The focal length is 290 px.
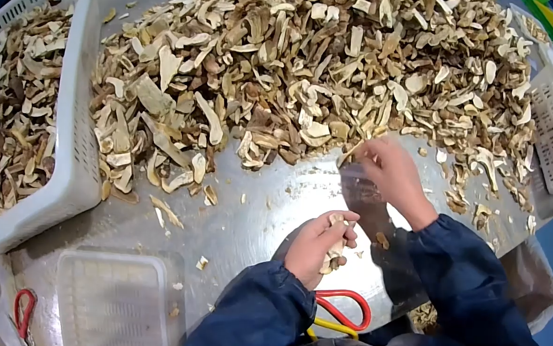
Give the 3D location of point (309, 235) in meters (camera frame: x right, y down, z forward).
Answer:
(0.043, 0.082, 0.376)

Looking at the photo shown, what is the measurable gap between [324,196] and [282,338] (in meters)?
0.227

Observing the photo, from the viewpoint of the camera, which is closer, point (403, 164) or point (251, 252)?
point (403, 164)

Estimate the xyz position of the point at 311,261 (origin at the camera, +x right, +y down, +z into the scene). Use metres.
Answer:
(0.044, 0.113, 0.357)

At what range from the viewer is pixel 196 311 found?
1.285 ft

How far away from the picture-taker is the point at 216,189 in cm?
44.3

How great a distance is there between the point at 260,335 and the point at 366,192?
11.16 inches

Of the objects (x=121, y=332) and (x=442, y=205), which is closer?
(x=121, y=332)

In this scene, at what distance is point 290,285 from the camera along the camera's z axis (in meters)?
0.332

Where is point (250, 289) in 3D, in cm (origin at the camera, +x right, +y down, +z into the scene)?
(-3.7, 14.8, 35.4)

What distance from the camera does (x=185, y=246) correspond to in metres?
0.414

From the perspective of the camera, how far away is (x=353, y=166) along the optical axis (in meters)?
0.476

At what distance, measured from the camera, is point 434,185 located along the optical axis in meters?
0.485

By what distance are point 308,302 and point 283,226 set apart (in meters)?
0.128

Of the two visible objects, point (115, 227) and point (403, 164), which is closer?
point (403, 164)

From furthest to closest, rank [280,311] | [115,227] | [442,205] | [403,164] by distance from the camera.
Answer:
[442,205]
[115,227]
[403,164]
[280,311]

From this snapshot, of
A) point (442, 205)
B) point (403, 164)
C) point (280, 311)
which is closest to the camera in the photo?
point (280, 311)

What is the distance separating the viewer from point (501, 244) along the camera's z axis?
1.531 ft

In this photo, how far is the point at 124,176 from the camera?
1.391 ft

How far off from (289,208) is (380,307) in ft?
0.720

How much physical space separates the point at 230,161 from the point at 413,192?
28.0cm

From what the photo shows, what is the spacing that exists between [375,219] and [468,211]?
21.9cm

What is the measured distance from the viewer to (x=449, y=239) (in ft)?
1.027
